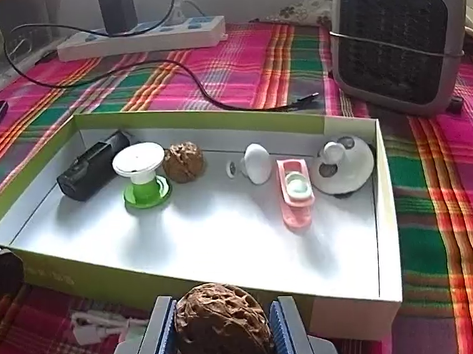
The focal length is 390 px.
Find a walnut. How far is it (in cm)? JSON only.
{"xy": [221, 326], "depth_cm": 9.9}
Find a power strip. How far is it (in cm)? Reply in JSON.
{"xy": [200, 31], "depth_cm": 46.6}
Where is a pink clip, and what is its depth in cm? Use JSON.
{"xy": [294, 177], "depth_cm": 22.5}
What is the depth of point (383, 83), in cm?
29.9
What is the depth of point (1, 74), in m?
0.562
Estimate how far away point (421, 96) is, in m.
0.283
